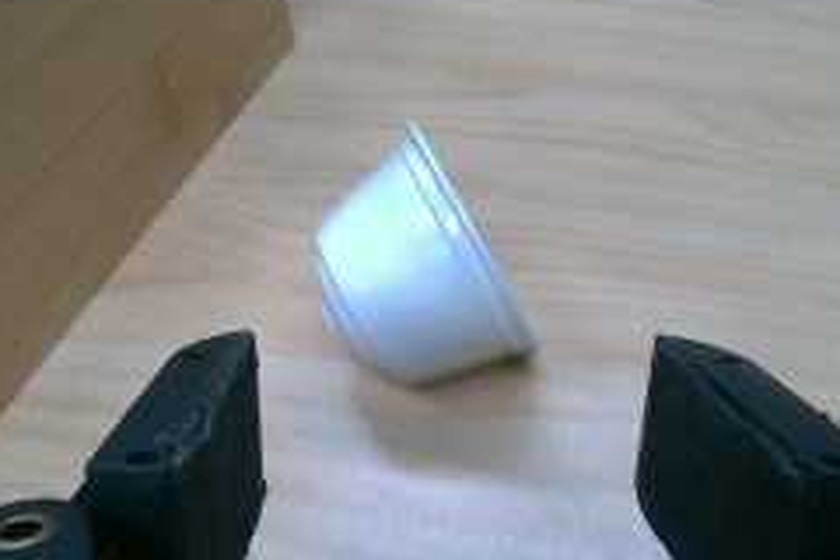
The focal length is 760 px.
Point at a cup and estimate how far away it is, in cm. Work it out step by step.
Pixel: (421, 281)
Edges: (354, 187), (458, 374)
Apparent size = √((458 - 354)² + (374 - 187)²) = 214 px
Actual size ≈ 4.3 cm
Depth = focal length · actual size / apparent size = 760 · 4.3 / 214 = 15.3 cm
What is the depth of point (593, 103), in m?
0.223
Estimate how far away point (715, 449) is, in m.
0.079
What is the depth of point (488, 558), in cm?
14.3
